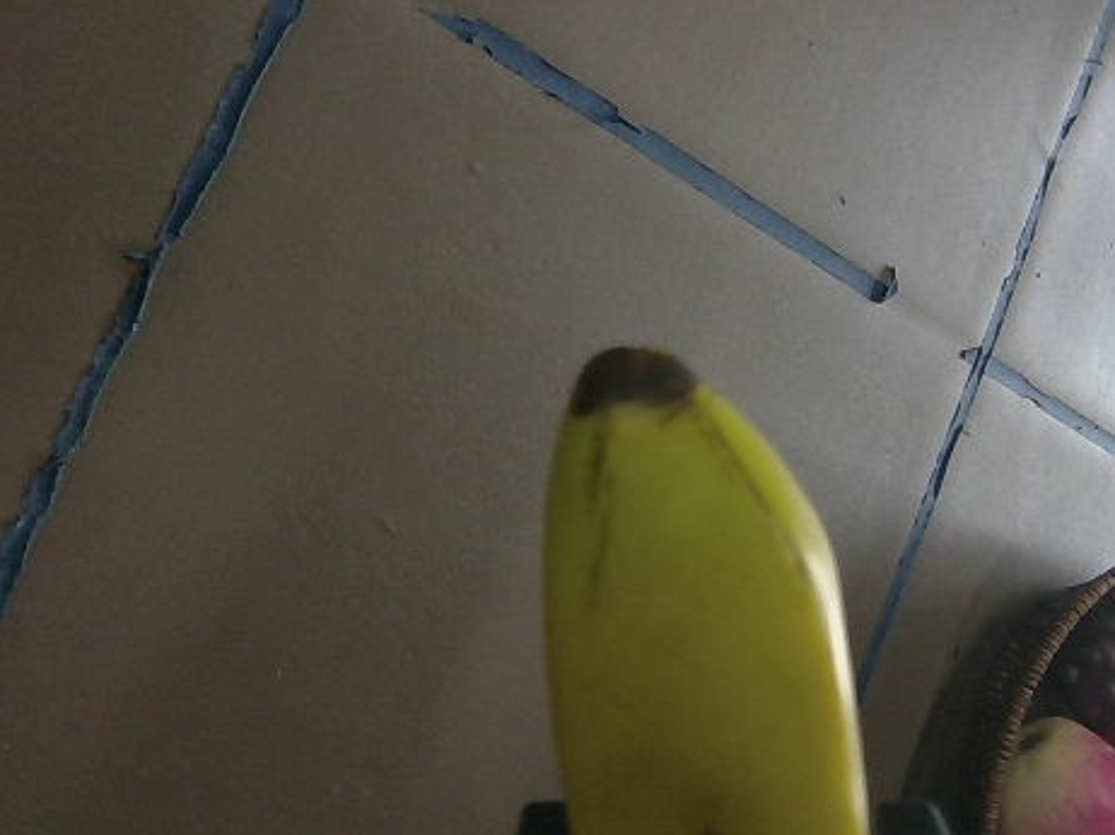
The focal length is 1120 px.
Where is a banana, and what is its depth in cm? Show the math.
Location: (705, 715)
Edges: (546, 608), (839, 584)
Span in the image = sqrt((839 - 546)^2 + (608 - 584)^2) = 294 px
Actual span ≈ 3.6 cm
Distance = focal length * actual span / span in the image = 1120 * 3.6 / 294 = 13.7 cm
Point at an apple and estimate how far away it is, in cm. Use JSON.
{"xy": [1070, 787], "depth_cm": 55.9}
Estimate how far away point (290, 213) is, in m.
0.345
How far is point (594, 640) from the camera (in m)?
0.132
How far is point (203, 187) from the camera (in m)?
0.328
